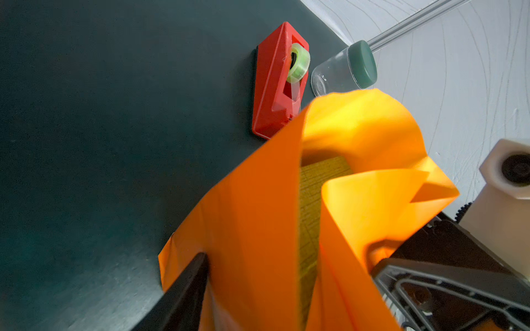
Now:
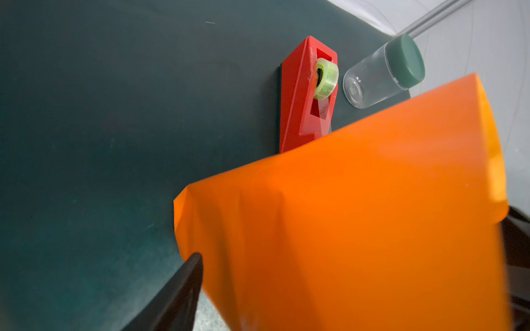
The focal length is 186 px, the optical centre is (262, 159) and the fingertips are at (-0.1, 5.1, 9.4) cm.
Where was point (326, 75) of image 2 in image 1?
[299, 60]
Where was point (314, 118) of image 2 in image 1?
[286, 98]
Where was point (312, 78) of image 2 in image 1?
[287, 60]
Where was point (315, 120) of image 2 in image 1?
[287, 100]
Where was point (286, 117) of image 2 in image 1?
[261, 93]
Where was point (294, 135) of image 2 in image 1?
[267, 111]
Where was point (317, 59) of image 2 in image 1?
[291, 44]
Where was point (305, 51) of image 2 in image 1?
[282, 34]
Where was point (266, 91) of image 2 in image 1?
[242, 70]
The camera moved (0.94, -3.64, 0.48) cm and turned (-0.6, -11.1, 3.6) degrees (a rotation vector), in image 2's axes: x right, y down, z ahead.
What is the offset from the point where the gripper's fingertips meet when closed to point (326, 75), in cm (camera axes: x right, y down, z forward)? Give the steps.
In image 1: (299, 60)
Lens distortion: small
Corrected for the turn = (299, 60) rotated by (0.6, 11.1, -3.6) degrees = (332, 48)
Parallax in y = 48 − 75 = -27 px
Pixels from centre = 48 − 159 = -111 px
Depth = (focal length × move down − pixels from centre × move ahead) ÷ parallax = (186 × (-3.64) − (-111) × 0.48) ÷ (-27) = (-677.04 − (-53.28)) ÷ (-27) = -623.76 ÷ (-27) = 23.1 cm
Right of the camera ≈ 7.9 cm
Down from the camera ≈ -9.8 cm
Offset = (right, down, depth) − fingertips = (7.9, -9.8, 23.1) − (-0.1, 5.1, 9.4) = (8.0, -14.9, 13.7) cm
Would closing now pinch that exact spot? no
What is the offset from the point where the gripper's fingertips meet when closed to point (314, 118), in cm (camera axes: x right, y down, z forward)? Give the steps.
In image 1: (286, 98)
Lens distortion: small, but non-square pixels can throw off triangulation
Estimated depth ≈ 24.4 cm
Right of the camera ≈ 6.8 cm
Down from the camera ≈ -5.1 cm
Offset = (right, down, depth) − fingertips = (6.8, -5.1, 24.4) − (-0.1, 5.1, 9.4) = (6.9, -10.2, 15.0) cm
Would closing now pinch that exact spot? no
